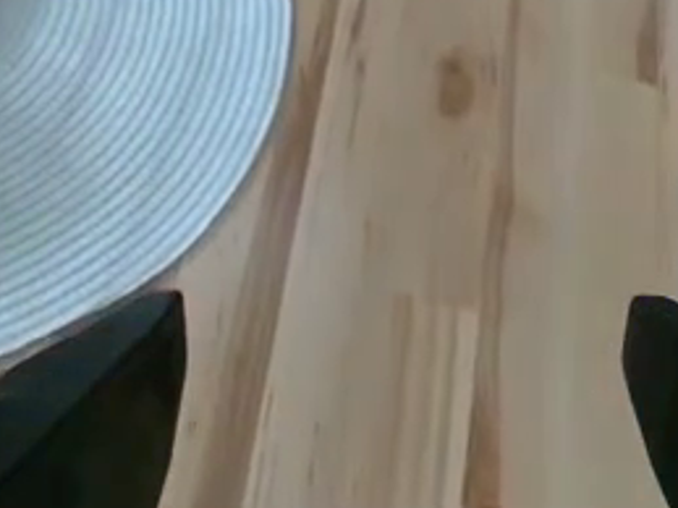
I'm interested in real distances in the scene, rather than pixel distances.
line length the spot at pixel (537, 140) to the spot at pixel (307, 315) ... 147mm
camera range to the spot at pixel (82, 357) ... 85mm
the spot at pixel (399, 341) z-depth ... 365mm
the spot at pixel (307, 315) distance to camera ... 359mm
